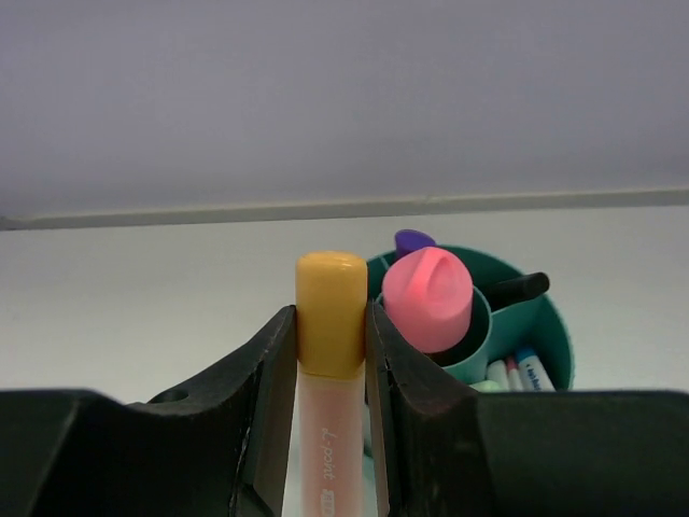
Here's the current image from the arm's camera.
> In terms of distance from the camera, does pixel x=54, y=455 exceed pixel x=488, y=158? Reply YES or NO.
NO
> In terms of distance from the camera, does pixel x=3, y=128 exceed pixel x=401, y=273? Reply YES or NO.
YES
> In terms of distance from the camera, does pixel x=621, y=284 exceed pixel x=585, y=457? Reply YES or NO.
YES
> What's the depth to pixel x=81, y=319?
43.5 centimeters
